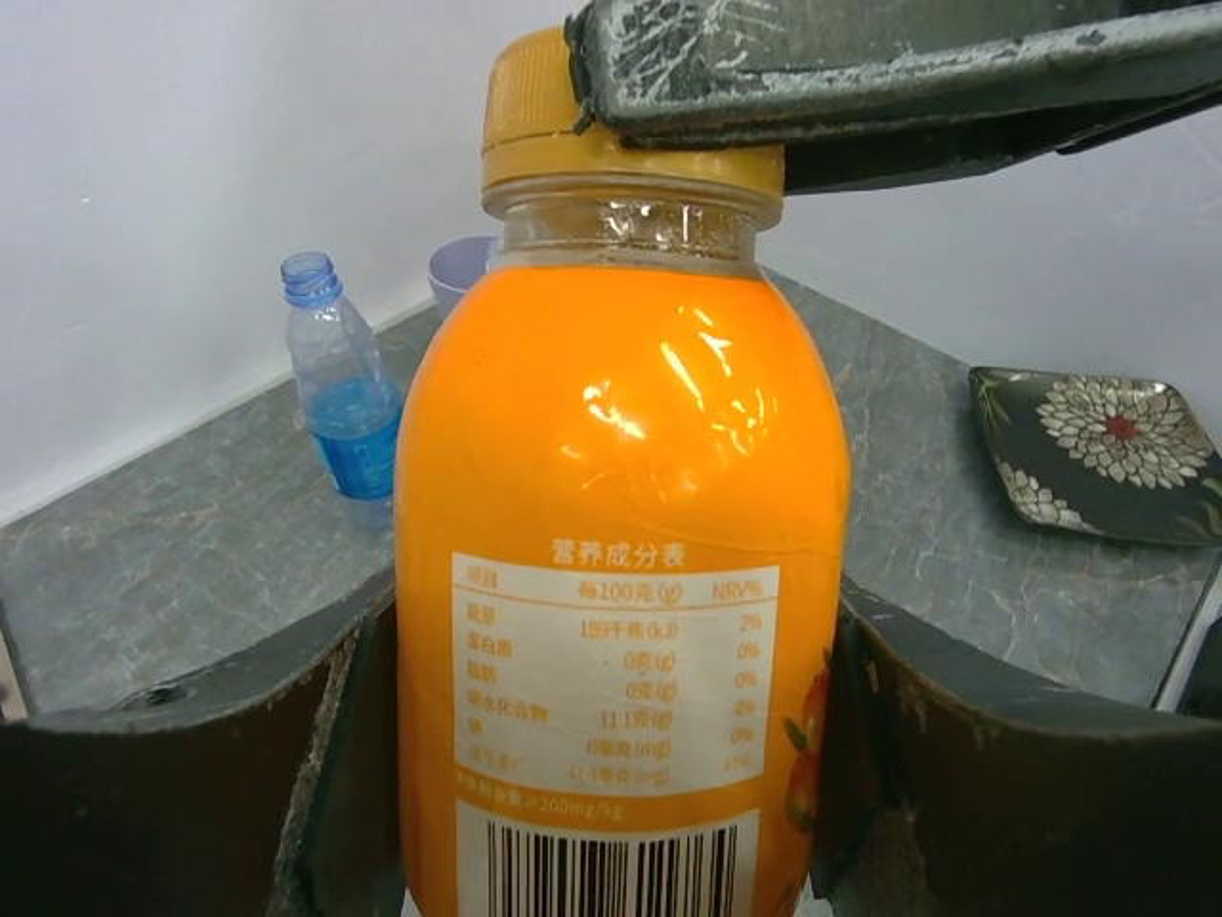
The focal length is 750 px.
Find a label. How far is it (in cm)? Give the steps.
Pixel: (604, 682)
Edges: (455, 672), (769, 684)
Span in pixels = √((769 - 455)² + (684 - 672)²) = 314 px
Actual span ≈ 3.6 cm
Depth = focal length · actual span / span in pixels = 750 · 3.6 / 314 = 8.6 cm
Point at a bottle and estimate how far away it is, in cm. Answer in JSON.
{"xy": [621, 505], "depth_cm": 7.9}
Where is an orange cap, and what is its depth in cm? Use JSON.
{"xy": [531, 113], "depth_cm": 8.7}
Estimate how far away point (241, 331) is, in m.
0.673
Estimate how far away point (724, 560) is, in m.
0.081
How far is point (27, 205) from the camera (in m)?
0.510
